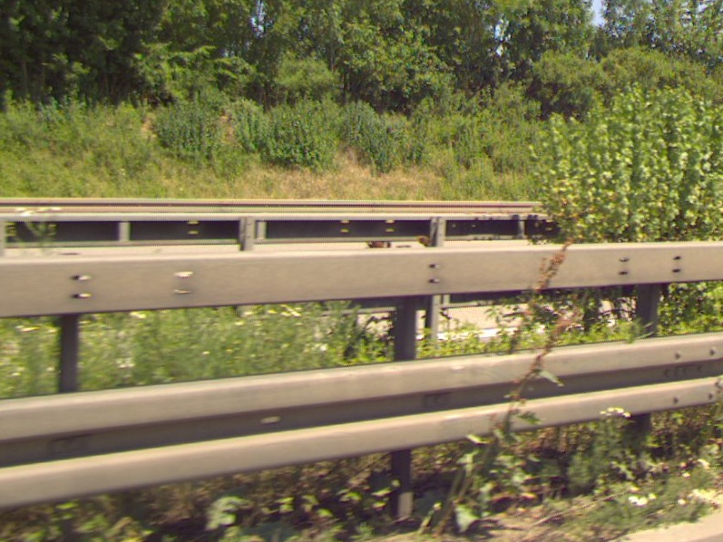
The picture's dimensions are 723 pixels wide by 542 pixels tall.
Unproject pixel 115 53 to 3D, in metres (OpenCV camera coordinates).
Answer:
(-7.42, -6.46, 28.42)

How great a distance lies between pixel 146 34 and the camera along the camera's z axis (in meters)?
29.5

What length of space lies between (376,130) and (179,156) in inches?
250

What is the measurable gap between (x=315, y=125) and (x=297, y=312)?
24.7m

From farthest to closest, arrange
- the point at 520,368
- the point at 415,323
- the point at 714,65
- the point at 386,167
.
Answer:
the point at 714,65 > the point at 386,167 > the point at 415,323 > the point at 520,368

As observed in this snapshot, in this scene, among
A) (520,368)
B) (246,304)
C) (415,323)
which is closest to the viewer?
(520,368)

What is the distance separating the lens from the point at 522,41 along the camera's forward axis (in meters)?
36.0

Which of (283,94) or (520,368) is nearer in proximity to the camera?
(520,368)

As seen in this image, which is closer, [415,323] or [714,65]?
[415,323]

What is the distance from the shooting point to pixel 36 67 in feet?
90.6

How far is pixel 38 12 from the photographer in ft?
88.8

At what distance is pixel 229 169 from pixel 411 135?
640 cm

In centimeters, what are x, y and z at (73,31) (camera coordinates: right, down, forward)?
(-840, -686, 2747)

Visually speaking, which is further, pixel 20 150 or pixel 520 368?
pixel 20 150

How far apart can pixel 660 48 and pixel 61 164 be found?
2746 centimetres

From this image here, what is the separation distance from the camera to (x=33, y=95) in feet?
87.5

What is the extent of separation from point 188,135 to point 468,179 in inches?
348

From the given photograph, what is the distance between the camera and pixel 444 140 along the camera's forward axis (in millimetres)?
31595

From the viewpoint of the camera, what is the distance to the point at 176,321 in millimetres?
4047

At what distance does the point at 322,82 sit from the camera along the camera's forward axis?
3104 cm

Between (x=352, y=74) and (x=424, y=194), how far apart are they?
243 inches

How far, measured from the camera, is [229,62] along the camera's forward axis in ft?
99.6

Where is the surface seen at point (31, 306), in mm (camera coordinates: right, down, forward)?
(-1069, 102, 3181)
